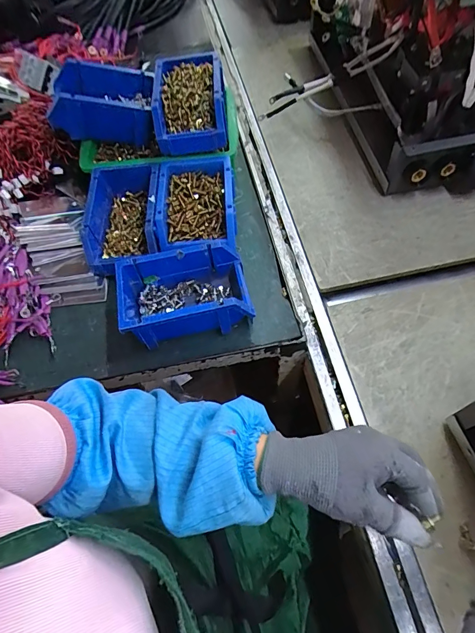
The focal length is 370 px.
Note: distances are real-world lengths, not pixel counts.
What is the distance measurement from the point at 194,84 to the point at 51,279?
0.371 m

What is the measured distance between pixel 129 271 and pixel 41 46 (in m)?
0.733

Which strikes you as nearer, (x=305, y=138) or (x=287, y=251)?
(x=287, y=251)

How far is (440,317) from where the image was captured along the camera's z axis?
0.505 metres

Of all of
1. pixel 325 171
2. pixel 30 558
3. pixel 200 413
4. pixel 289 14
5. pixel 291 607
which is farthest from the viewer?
pixel 289 14

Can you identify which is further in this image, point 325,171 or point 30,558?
point 325,171

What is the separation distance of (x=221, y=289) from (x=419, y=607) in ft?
1.349

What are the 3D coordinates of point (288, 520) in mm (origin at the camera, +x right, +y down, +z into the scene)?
(70, 283, 513)

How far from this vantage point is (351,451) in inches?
11.86

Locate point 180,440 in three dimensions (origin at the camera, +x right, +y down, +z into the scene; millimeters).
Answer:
(-49, 107, 319)

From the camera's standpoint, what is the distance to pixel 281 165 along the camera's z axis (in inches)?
26.91

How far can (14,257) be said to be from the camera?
1.777 ft

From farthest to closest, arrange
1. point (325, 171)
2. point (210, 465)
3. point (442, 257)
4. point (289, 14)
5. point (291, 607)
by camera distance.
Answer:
1. point (289, 14)
2. point (325, 171)
3. point (442, 257)
4. point (291, 607)
5. point (210, 465)

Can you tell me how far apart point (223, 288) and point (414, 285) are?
0.928 feet

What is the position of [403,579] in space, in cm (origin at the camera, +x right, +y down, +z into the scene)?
(16.9, 26.7, 37.8)

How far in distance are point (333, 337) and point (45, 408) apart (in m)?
0.358

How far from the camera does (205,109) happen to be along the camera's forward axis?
561mm

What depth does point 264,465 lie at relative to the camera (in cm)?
30.4

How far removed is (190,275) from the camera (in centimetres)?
51.3

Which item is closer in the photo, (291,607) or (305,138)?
(291,607)

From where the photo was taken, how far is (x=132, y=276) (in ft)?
1.607

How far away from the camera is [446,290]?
52.6 centimetres

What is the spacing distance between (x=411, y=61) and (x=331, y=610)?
82.4 centimetres
